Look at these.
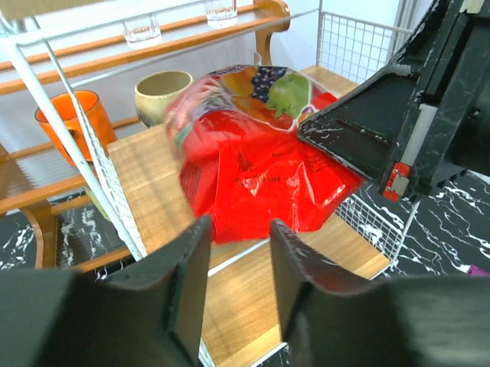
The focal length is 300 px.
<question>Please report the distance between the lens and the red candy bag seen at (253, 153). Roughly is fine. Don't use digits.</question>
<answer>two hundred millimetres</answer>
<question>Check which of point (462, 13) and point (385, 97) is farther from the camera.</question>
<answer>point (385, 97)</answer>
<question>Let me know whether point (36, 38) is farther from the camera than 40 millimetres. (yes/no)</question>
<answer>yes</answer>
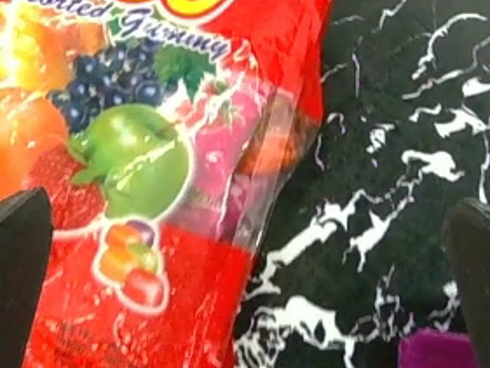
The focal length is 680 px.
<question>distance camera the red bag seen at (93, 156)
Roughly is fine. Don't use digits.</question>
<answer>two hundred five millimetres</answer>
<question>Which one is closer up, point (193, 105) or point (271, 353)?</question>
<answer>point (193, 105)</answer>
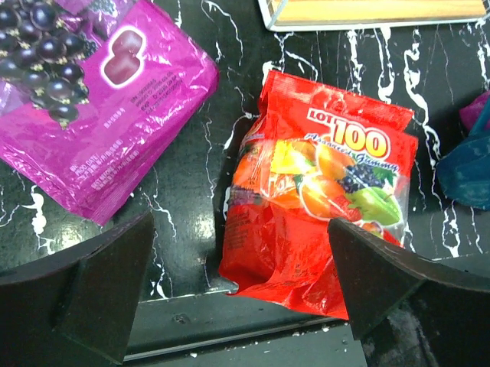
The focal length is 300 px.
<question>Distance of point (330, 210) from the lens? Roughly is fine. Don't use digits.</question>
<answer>two hundred fifteen millimetres</answer>
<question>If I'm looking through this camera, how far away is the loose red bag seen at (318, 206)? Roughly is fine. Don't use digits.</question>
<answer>two hundred twelve millimetres</answer>
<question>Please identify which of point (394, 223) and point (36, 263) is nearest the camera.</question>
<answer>point (36, 263)</answer>
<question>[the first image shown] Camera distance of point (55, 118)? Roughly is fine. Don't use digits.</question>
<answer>one hundred five millimetres</answer>
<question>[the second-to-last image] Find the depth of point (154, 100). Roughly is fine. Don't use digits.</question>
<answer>two hundred three millimetres</answer>
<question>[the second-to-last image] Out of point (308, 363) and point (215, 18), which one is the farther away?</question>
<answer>point (308, 363)</answer>
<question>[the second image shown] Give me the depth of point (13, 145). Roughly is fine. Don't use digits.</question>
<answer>two hundred four millimetres</answer>
